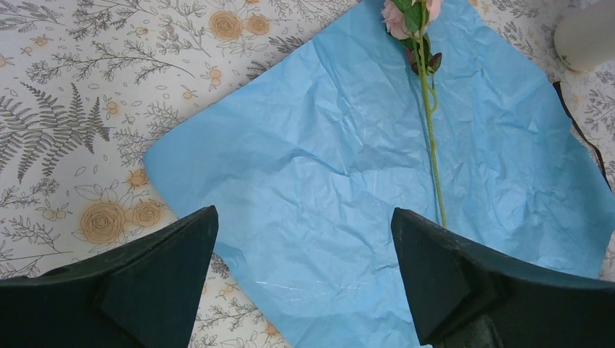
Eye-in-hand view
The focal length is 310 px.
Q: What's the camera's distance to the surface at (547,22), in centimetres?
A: Approx. 55.4 cm
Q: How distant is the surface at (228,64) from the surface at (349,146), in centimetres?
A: Approx. 17.9 cm
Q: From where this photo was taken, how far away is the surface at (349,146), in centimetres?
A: Approx. 39.5 cm
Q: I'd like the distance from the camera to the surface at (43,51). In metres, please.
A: Approx. 0.320 m
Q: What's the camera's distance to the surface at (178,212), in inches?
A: Approx. 12.1 in
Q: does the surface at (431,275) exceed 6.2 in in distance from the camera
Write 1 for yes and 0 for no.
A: 0
